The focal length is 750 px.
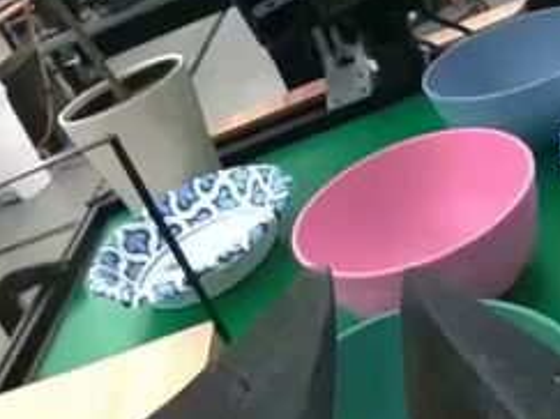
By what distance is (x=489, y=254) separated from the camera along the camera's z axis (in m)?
0.389

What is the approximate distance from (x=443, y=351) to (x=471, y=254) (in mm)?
312

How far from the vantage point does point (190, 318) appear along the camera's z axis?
0.586 meters

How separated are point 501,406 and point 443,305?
0.025 metres

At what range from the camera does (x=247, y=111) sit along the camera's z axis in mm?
921

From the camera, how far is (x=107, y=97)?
2.490 feet

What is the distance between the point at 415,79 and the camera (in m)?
0.766

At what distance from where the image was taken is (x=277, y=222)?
0.586 metres

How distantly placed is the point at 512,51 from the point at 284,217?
0.241 m

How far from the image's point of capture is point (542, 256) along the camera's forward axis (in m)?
0.463

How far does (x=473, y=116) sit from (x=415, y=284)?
1.491ft

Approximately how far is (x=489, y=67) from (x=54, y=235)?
10.525ft

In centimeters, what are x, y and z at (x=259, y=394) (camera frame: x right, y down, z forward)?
(-0.2, 1.7, 6.9)

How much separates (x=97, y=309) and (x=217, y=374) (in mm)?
615

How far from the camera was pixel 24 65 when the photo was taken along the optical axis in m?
4.669

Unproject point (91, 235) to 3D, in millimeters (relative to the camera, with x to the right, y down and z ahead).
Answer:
(-201, 27, 806)

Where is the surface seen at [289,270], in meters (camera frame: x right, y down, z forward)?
(0.008, 0.046, 0.576)

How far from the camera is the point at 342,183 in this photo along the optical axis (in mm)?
503
